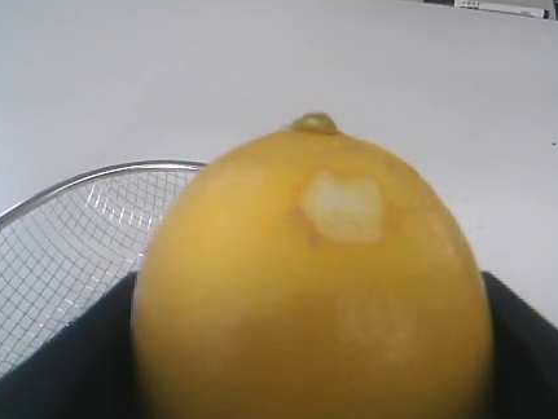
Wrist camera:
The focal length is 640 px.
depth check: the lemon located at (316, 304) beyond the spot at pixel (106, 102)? nope
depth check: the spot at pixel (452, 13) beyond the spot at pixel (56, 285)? yep
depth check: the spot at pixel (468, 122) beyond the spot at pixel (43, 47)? nope
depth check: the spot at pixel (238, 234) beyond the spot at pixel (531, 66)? nope
